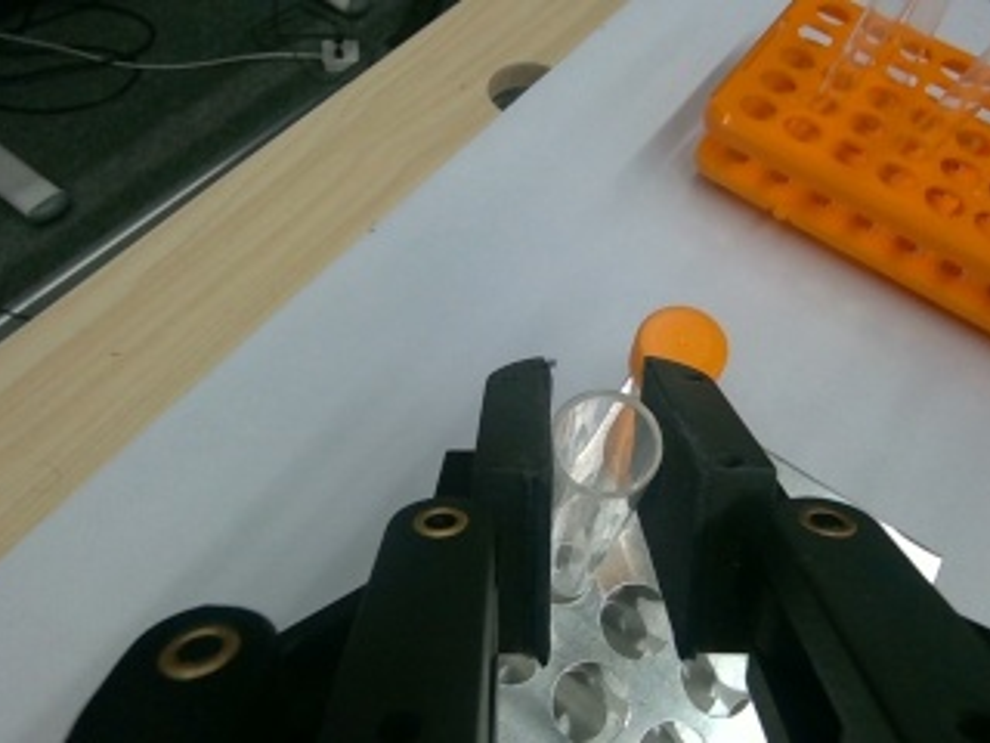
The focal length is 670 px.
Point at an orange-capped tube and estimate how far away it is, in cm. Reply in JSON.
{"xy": [679, 338], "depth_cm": 14.9}
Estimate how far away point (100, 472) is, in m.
0.25
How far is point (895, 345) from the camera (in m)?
0.30
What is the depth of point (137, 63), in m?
1.30
